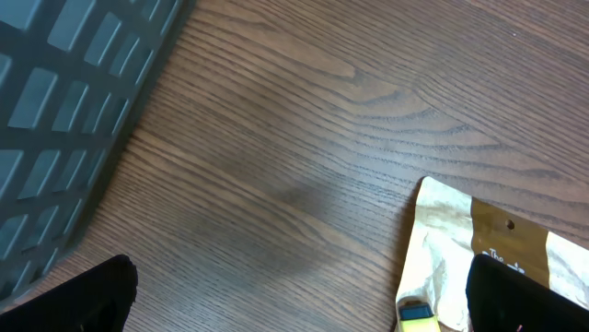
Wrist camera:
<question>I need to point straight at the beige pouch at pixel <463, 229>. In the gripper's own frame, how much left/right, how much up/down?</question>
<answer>right by 5.0 inches; down by 2.7 inches</answer>
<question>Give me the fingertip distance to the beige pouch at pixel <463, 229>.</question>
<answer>about 7.2 inches</answer>
